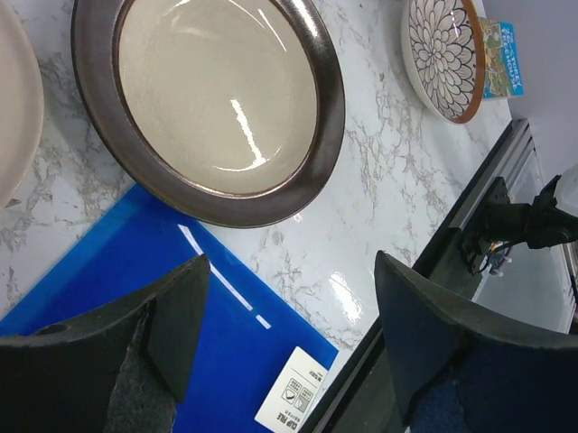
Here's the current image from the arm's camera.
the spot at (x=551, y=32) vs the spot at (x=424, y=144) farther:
the spot at (x=551, y=32)
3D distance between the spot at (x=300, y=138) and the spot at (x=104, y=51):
16.9 cm
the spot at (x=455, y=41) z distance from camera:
51.3 cm
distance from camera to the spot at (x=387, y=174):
43.4 cm
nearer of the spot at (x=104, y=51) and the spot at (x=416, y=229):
the spot at (x=104, y=51)
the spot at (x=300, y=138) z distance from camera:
32.7 cm
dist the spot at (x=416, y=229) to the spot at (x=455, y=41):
28.6 cm
